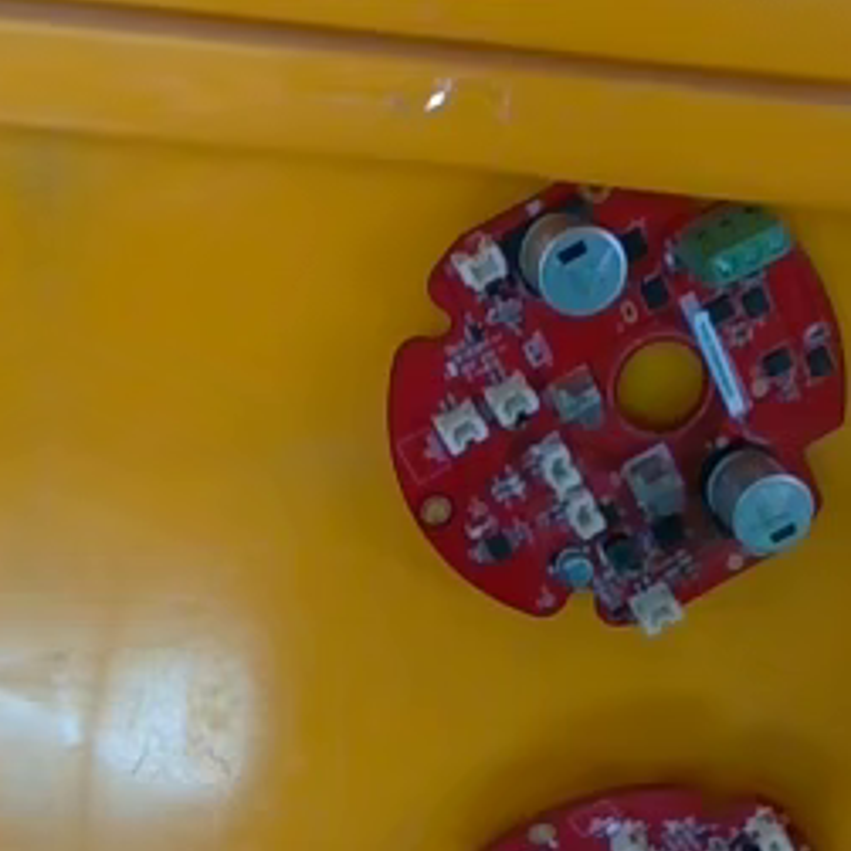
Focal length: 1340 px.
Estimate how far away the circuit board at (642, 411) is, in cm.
27.3
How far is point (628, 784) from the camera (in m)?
0.30
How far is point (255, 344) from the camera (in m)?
0.26
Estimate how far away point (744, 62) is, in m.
0.18
